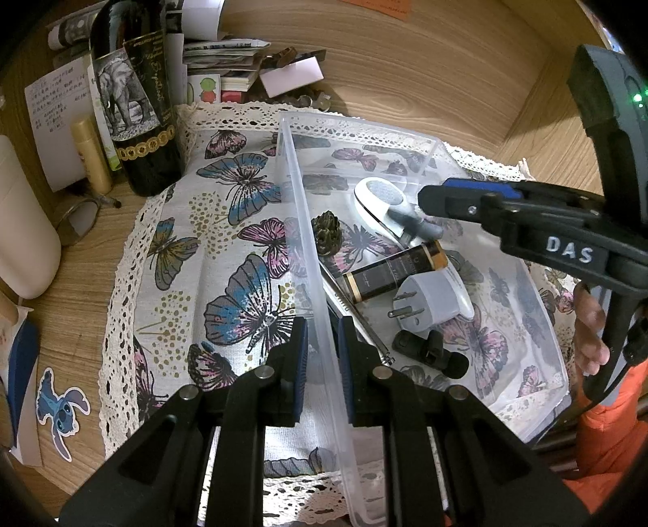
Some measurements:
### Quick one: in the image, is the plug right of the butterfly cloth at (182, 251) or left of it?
right

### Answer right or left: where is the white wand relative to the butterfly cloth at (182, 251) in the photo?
right

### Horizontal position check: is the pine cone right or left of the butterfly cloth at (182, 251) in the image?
right

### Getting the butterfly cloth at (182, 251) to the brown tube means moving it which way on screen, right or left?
right

